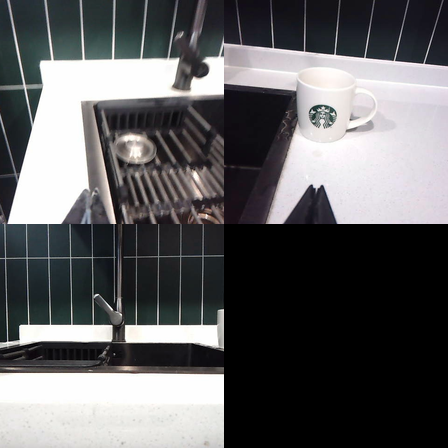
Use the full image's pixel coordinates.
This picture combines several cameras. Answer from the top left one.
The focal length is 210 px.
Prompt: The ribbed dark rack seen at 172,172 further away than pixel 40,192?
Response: yes

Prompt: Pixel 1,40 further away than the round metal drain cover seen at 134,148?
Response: yes

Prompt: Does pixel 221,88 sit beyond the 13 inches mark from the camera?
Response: yes

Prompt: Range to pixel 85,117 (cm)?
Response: approx. 40 centimetres

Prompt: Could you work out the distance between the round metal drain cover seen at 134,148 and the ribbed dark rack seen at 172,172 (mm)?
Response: approx. 80 millimetres

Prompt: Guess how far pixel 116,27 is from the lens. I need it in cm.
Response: approx. 52 centimetres

